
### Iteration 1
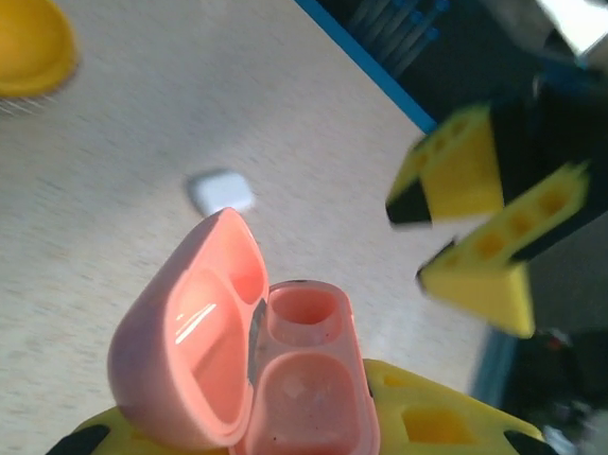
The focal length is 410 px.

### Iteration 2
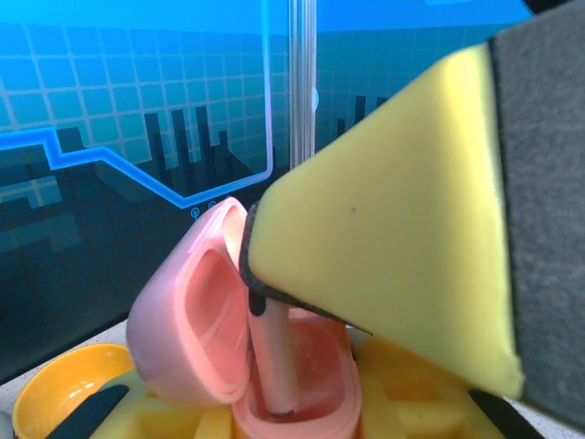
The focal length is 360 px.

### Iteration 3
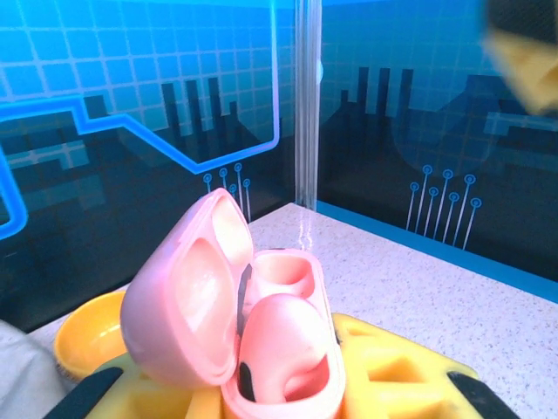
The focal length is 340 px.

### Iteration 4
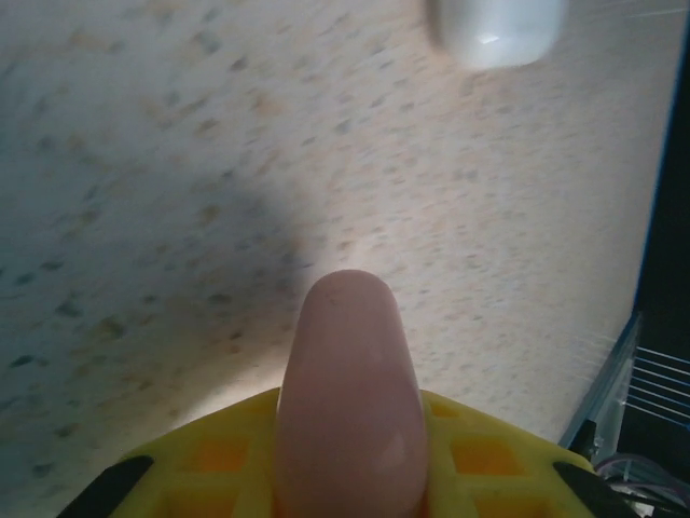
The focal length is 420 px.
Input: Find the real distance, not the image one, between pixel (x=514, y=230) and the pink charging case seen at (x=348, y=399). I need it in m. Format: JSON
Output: {"result_m": 0.168}
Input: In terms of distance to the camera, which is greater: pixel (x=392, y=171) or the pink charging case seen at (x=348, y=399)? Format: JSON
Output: {"result": "pixel (x=392, y=171)"}
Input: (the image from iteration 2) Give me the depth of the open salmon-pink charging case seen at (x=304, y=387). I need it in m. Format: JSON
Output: {"result_m": 0.061}
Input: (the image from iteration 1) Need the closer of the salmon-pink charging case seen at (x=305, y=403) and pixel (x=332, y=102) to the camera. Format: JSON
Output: {"result": "salmon-pink charging case seen at (x=305, y=403)"}
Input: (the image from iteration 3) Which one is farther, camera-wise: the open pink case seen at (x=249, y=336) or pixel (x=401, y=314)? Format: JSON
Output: {"result": "pixel (x=401, y=314)"}
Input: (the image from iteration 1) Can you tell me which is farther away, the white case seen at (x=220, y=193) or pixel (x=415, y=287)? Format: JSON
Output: {"result": "pixel (x=415, y=287)"}
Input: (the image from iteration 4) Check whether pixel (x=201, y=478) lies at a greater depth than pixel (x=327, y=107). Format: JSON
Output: {"result": false}
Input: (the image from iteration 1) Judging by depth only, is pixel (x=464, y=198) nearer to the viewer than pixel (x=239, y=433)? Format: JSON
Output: {"result": false}
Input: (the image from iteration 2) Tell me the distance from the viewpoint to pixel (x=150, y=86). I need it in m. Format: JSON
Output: {"result_m": 0.492}
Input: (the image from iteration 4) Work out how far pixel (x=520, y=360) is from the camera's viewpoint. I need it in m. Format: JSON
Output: {"result_m": 0.250}
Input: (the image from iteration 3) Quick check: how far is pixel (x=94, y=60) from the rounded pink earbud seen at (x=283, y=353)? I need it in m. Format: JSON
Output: {"result_m": 0.500}
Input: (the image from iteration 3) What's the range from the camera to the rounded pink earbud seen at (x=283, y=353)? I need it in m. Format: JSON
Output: {"result_m": 0.053}
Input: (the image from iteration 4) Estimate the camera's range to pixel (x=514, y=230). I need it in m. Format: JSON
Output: {"result_m": 0.202}
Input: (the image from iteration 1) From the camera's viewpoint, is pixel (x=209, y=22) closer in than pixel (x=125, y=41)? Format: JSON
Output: {"result": false}
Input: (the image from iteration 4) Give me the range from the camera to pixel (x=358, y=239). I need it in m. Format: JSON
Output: {"result_m": 0.122}
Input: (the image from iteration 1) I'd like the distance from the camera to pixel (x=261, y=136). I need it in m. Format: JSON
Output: {"result_m": 0.491}
